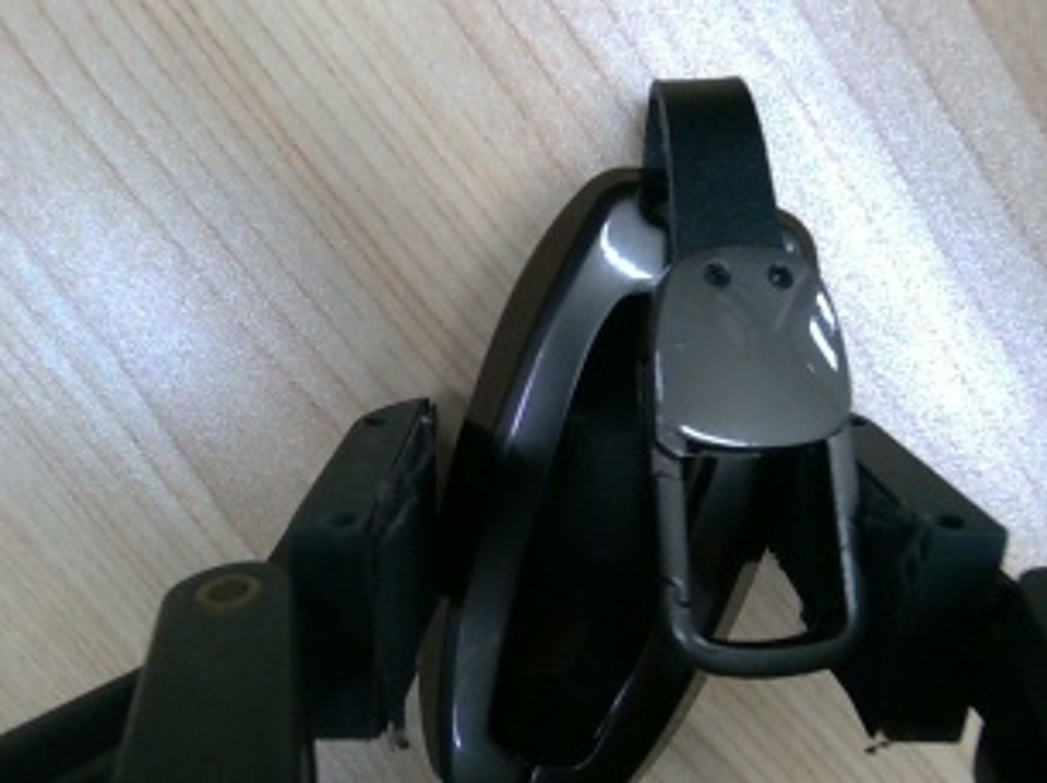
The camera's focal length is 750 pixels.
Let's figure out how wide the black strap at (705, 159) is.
1.2 centimeters
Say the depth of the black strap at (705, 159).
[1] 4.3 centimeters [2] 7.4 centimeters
[2]
